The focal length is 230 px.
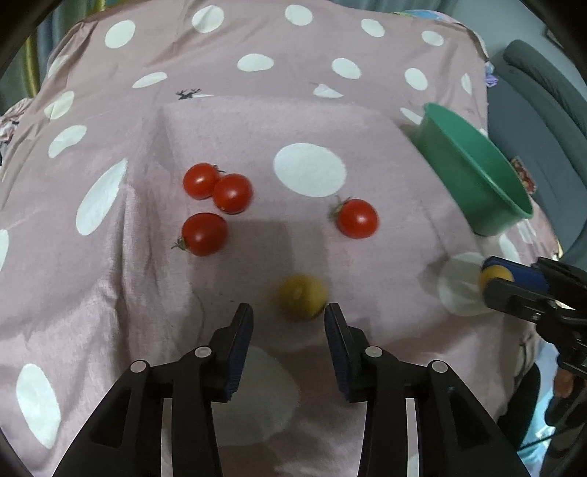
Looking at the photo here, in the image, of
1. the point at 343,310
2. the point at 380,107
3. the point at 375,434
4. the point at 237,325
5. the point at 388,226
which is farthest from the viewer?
the point at 380,107

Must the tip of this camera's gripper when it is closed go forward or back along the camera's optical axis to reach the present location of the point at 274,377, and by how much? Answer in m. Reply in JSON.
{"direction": "back", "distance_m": 0.018}

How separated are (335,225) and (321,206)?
0.020 m

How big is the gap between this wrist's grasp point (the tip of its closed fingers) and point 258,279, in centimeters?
2.9

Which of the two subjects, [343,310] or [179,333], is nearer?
[179,333]

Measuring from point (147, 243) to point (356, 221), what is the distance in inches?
5.59

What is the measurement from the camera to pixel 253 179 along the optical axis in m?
0.182

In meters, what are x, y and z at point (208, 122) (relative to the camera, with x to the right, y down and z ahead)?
(-0.082, -0.127, 0.188)

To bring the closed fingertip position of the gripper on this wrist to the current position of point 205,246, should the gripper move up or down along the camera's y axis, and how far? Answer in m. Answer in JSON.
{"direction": "up", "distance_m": 0.038}

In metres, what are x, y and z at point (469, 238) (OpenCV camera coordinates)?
(0.162, -0.011, 0.159)

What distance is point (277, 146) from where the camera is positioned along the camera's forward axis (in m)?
0.204

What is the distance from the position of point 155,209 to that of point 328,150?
0.557 ft

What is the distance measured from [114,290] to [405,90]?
614mm

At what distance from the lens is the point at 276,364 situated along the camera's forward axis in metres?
0.118

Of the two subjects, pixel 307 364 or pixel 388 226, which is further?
pixel 388 226

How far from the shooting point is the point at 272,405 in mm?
86

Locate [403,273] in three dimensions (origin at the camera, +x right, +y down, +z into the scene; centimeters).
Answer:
(8.7, 1.8, 16.2)

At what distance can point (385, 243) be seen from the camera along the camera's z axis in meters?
0.171

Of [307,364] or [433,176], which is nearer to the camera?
[307,364]

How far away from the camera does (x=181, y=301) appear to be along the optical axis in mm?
123

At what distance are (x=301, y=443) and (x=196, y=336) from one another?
3.22 inches

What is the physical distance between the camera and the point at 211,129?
7.41 inches

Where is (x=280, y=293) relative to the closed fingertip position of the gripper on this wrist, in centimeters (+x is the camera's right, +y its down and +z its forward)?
(-0.7, -0.8, 0.7)

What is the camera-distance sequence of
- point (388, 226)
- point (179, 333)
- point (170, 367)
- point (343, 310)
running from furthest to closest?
1. point (388, 226)
2. point (343, 310)
3. point (179, 333)
4. point (170, 367)

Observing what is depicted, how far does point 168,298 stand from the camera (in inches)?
4.78

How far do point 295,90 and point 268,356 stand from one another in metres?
0.346

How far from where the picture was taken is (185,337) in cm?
11.4
